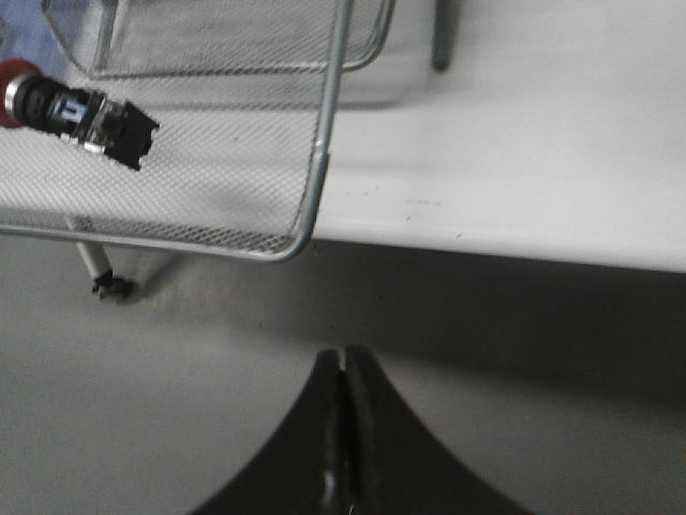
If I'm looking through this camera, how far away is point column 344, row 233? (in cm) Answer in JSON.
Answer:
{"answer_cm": 33.7}
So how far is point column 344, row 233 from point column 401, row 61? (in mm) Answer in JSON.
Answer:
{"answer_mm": 122}
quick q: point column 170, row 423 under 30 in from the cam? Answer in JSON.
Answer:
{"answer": false}
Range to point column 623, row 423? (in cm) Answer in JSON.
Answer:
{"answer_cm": 88.8}
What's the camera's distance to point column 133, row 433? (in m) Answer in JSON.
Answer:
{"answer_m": 1.207}
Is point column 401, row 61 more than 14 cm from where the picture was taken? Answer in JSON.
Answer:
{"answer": true}
